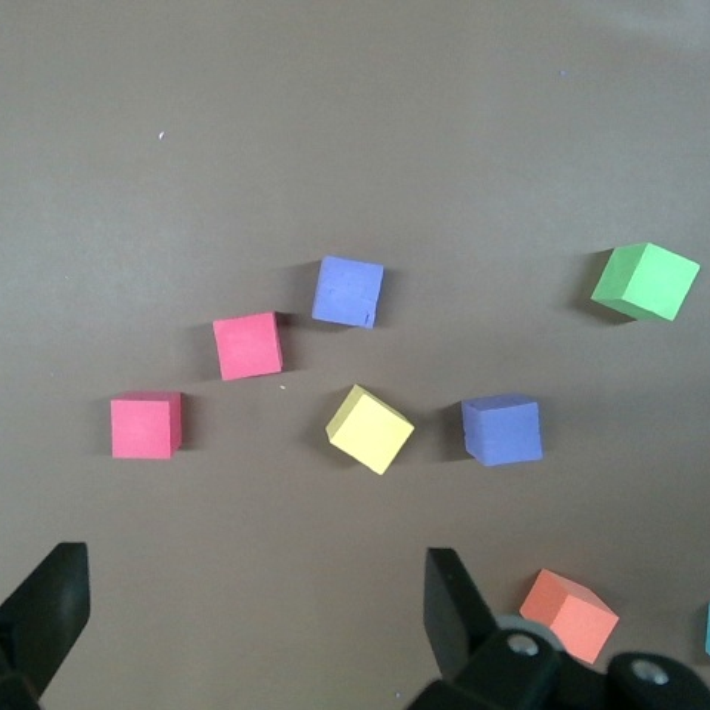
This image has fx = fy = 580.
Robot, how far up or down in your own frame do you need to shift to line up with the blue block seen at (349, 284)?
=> 0.102 metres up.
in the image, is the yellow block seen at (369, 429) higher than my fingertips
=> Yes.
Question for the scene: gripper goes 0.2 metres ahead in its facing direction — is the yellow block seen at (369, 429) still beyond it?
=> Yes.
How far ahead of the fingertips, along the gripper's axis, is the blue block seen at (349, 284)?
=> Approx. 0.404 metres.
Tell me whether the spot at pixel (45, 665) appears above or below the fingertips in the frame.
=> Below.
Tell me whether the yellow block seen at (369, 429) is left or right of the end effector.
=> Right.
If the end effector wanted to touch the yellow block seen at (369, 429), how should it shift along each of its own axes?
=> 0.085 metres right, then 0.042 metres down, then 0.407 metres forward.
